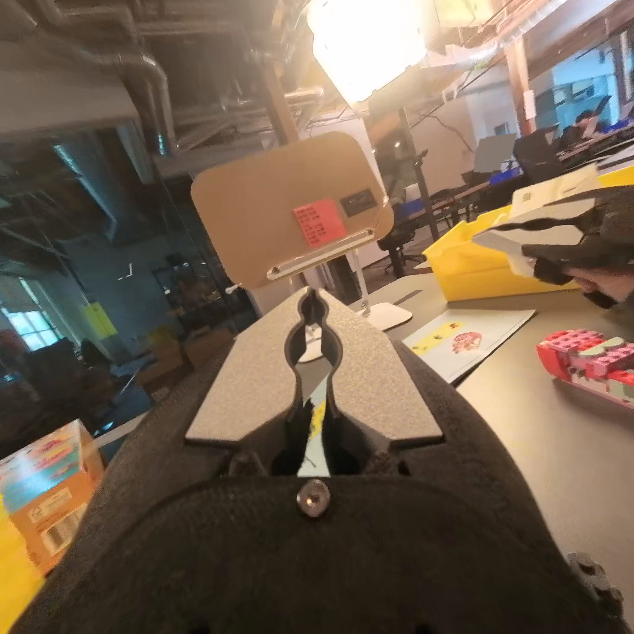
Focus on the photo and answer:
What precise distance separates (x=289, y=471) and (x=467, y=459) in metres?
0.214

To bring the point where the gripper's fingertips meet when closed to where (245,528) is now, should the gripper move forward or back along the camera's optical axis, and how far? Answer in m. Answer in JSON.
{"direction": "back", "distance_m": 0.106}

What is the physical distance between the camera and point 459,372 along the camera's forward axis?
0.277 metres

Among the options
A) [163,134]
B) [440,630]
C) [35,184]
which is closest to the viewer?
[440,630]

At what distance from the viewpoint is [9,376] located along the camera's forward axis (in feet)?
10.242

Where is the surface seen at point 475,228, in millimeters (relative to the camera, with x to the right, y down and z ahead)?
(335, -185, 560)

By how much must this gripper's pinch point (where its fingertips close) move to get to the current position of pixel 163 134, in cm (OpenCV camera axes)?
(-158.6, -187.5, 260.4)

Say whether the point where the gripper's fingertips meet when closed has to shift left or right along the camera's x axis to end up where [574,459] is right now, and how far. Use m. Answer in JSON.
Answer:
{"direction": "right", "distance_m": 0.159}

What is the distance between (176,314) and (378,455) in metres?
4.758

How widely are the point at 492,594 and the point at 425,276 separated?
0.726 meters

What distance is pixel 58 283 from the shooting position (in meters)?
4.217

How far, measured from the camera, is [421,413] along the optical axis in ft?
0.231

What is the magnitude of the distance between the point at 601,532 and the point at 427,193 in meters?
0.926

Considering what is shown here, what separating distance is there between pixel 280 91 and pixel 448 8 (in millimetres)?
3243

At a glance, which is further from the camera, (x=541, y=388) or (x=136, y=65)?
(x=136, y=65)

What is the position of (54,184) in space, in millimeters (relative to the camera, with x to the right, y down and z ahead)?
(-3258, -1643, 3304)

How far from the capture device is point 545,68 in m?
4.664

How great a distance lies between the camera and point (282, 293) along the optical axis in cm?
432.7

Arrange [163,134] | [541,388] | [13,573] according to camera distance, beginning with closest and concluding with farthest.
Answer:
[13,573]
[541,388]
[163,134]

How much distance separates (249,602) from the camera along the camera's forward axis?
39mm

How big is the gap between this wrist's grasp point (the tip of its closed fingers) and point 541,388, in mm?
217

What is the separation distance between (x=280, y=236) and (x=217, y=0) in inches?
126.49

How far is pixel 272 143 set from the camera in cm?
413.5

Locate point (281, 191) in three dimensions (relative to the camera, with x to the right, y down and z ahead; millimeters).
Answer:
(-65, -232, 492)

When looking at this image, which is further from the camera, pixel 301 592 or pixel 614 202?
pixel 614 202

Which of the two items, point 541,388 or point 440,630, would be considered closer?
point 440,630

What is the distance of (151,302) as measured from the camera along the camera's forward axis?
4.435m
